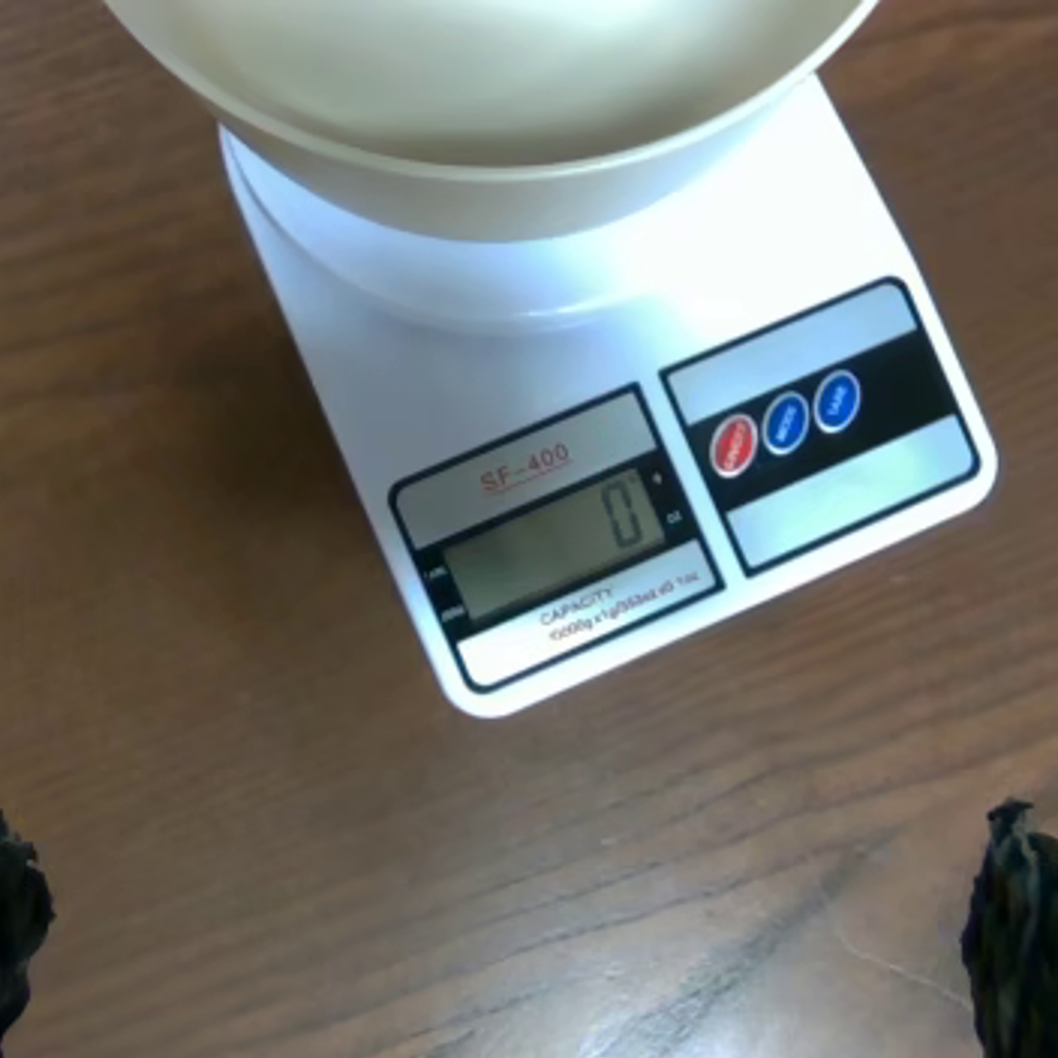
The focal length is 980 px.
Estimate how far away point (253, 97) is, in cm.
22.4
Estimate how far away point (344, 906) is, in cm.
24.1
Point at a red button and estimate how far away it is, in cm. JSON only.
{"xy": [734, 440], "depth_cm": 24.1}
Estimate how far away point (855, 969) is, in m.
0.24
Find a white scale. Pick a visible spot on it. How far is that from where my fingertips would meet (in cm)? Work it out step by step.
Where the fingertips would meet: pixel (503, 887), depth: about 9.5 cm
White scale: pixel (656, 410), depth: about 24.1 cm
Forward = object depth - fingertip depth = 24.1 - 9.5 = 14.6 cm
Right of the fingertips: about 3.6 cm
Down from the fingertips: about -6.6 cm
Total distance = sqrt(forward^2 + right^2 + down^2) = sqrt(14.6^2 + 3.6^2 + (-6.6)^2) = 16.4 cm
